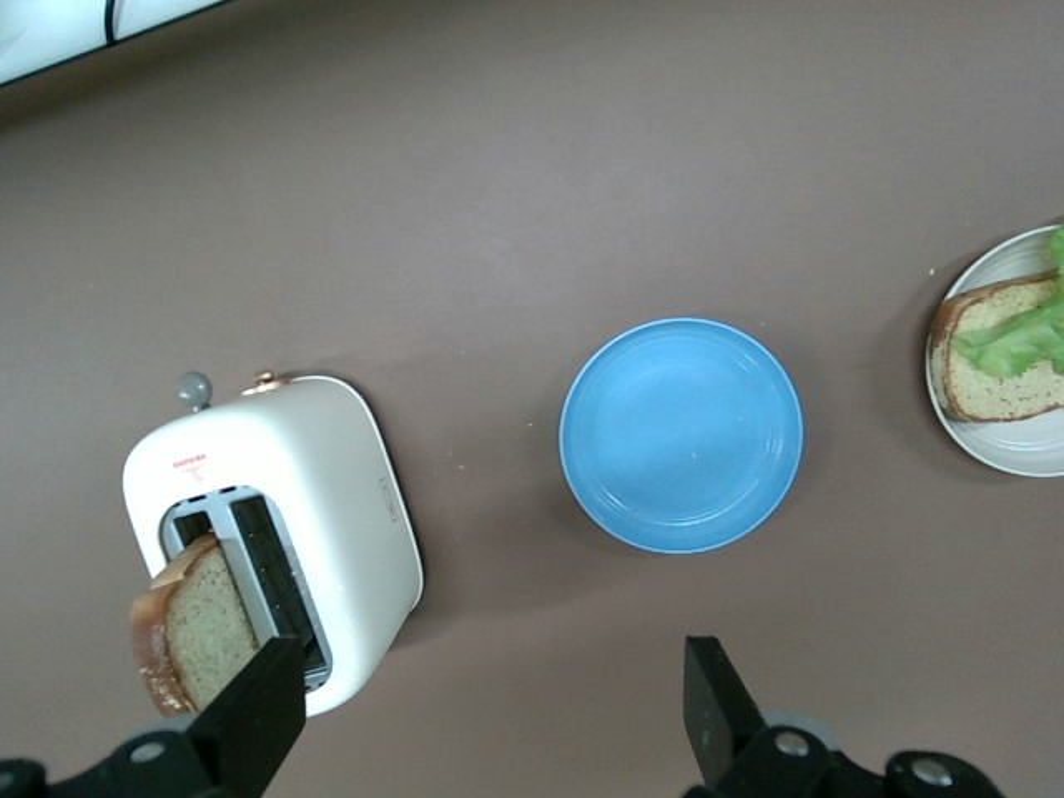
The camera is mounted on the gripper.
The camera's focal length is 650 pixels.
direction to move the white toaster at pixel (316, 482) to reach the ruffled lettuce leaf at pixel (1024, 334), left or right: right
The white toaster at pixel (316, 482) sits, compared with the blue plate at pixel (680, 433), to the left in the photo.
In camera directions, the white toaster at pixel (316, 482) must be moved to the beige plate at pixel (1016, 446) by 543 millimeters to the right, 18 millimeters up and 98 millimeters forward.
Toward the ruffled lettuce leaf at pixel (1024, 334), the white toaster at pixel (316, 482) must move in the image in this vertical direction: up.
